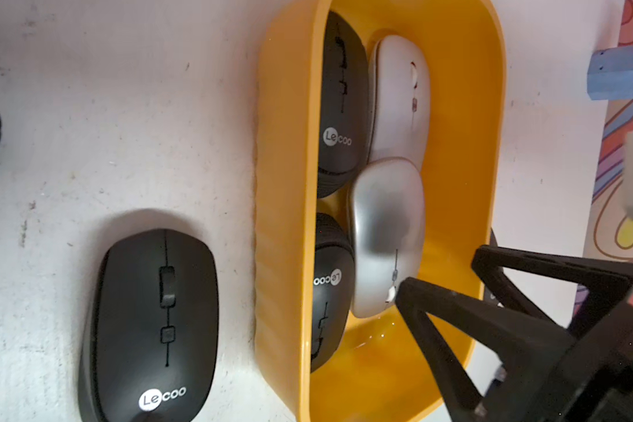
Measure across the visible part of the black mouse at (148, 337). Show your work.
Physical size ≈ 5.7 cm
Endpoints: (88, 330), (217, 345)
Size in the image = √((217 - 88)² + (345 - 330)²) = 130 px
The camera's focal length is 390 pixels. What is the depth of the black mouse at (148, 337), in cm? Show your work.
Distance = focal length × physical size / size in the image = 390 × 5.7 / 130 = 17.1 cm
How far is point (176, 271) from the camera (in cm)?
17.7
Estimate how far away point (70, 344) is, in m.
0.17
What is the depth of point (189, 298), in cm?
18.0
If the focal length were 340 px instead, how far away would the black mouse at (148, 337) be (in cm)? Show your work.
Distance = focal length × physical size / size in the image = 340 × 5.7 / 130 = 14.9 cm
